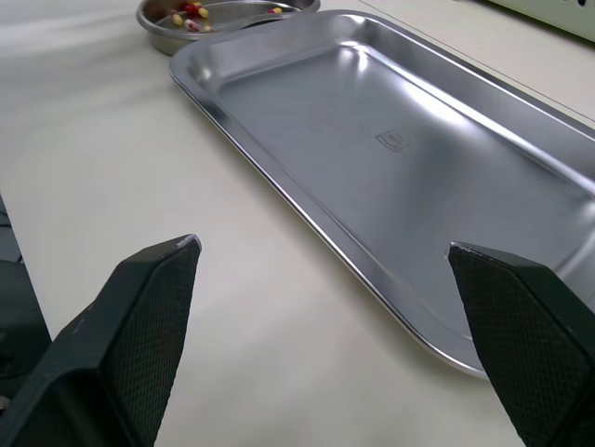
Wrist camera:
Distance of point (534, 345) relative to point (289, 201) (inches)? Answer in a sentence.
=> Going straight from point (289, 201) to point (534, 345) covers 5.3in.
Length of the straight line joining point (334, 115) and point (21, 240) (inches)? Answer in a sentence.
=> The Euclidean distance from point (334, 115) to point (21, 240) measures 8.5in.
Point (334, 115) or point (513, 399), which one's closer? Answer in a sentence.
=> Of the two, point (513, 399) and point (334, 115), the one nearest the camera is point (513, 399).
From the camera's point of view, which is nearer: point (208, 88) or point (289, 201)? Answer in a sentence.
=> Of point (208, 88) and point (289, 201), the one in front from the camera's view is point (289, 201).
